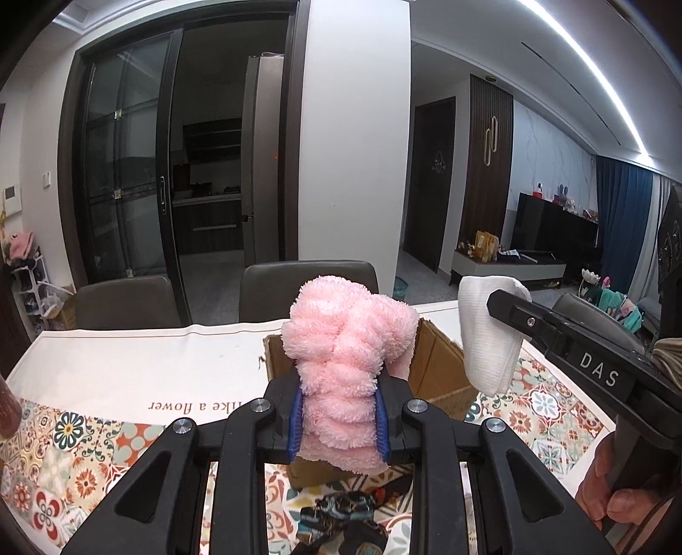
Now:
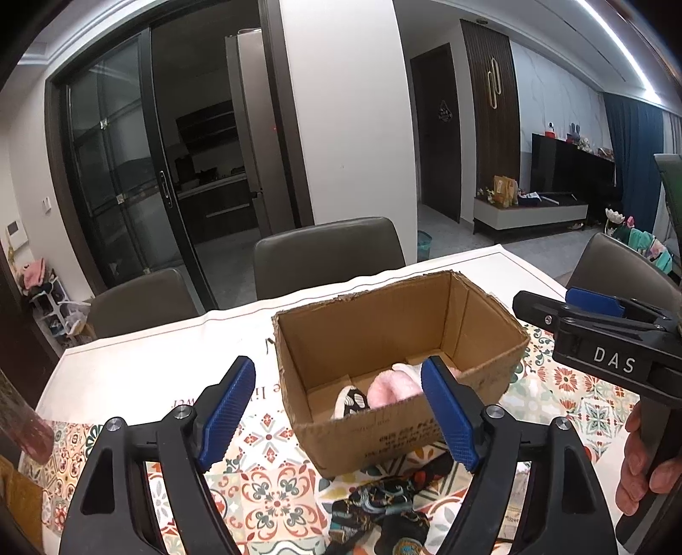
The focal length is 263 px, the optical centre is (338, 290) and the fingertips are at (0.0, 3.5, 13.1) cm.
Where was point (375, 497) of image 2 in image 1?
[341, 505]
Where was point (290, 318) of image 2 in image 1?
[277, 342]
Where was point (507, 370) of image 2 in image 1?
[463, 405]
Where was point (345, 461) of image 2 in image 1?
[314, 472]
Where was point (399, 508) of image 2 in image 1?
[362, 515]
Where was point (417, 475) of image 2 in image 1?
[378, 492]
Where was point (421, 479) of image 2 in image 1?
[381, 495]
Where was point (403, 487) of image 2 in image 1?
[366, 498]
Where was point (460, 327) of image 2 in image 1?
[425, 367]
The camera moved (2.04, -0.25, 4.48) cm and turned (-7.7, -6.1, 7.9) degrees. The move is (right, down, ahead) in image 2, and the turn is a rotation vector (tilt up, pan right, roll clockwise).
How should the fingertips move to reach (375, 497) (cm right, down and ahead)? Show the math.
Same point in image 1: (341, 505)
Lens distortion: too large to triangulate
Estimated depth ≈ 18.9 cm
Right of the camera ≈ 3.5 cm
Down from the camera ≈ 19.5 cm
From the fingertips = (right, down, depth) − fingertips = (3.5, 19.5, 18.9) − (0.0, 3.5, 13.1) = (3.5, 16.0, 5.8) cm
Would closing now pinch that exact spot? no
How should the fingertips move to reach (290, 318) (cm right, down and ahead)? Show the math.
Same point in image 1: (277, 342)
Lens distortion: small
Without the rotation = (277, 342) rotated by (7.7, 6.1, -7.9) degrees = (312, 311)
Shift in x = 312 − 290 = 22 px
Pixels from centre = 312 − 338 = -26 px
Depth = (focal length × move right − pixels from centre × move ahead) ÷ shift = (263 × 2.04 − (-26) × 4.48) ÷ 22 = (536.52 − (-116.48)) ÷ 22 = 653 ÷ 22 = 29.7 cm
Right of the camera = (x − centre x) × depth ÷ focal length = (290 − 338) × 29.7 ÷ 263 = -5.4 cm
Down from the camera = (y − centre y) × depth ÷ focal length = (318 − 290) × 29.7 ÷ 263 = 3.2 cm
From the fingertips = (right, down, depth) − fingertips = (-5.4, 3.2, 29.7) − (0.0, 3.5, 13.1) = (-5.4, -0.3, 16.6) cm
Would closing now pinch that exact spot? no
